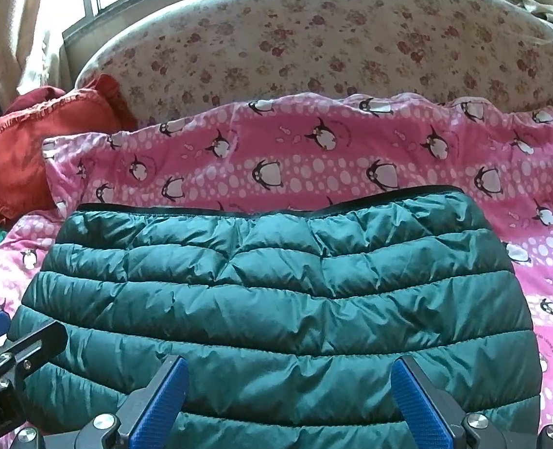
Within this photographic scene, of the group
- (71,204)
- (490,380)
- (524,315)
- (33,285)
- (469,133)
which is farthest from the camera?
(71,204)

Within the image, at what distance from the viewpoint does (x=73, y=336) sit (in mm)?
184

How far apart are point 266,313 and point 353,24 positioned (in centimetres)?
55.1

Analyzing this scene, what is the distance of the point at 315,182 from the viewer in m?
0.496

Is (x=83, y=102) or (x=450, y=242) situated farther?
(x=83, y=102)

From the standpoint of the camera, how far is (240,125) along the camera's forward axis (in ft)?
1.709

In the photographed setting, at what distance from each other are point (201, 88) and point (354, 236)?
19.50 inches

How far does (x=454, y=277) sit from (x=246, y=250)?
0.155m

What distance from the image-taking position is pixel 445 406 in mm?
69

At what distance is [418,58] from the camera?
1.498 feet

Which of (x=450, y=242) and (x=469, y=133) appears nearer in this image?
(x=450, y=242)

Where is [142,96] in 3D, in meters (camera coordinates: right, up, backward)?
(-0.310, 0.313, -0.610)

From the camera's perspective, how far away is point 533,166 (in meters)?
0.373

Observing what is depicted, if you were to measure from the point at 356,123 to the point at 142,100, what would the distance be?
48.0cm

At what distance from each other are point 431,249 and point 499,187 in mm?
347

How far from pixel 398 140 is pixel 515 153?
0.732 ft

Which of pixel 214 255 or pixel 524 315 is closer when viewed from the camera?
pixel 524 315

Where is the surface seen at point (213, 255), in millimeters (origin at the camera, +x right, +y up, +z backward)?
(-48, -23, -224)

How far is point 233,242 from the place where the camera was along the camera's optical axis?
0.244 meters

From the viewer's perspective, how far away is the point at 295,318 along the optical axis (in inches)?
6.88

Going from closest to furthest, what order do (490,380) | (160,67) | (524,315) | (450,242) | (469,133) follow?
(490,380) → (524,315) → (450,242) → (469,133) → (160,67)

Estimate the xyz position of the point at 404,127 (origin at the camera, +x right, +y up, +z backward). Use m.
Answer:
(0.203, 0.165, -0.442)

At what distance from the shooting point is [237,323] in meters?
0.169
